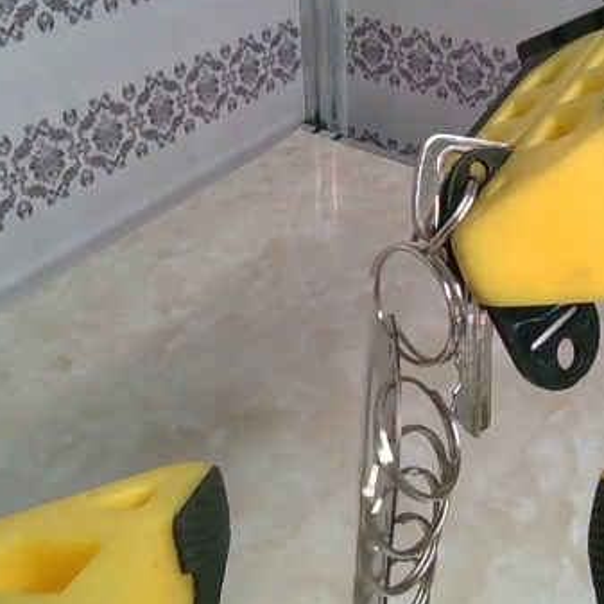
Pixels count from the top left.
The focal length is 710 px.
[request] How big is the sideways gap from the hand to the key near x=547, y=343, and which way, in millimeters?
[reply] 26 millimeters right.
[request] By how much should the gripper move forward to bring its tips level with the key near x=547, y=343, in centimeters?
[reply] 4.1 centimeters.
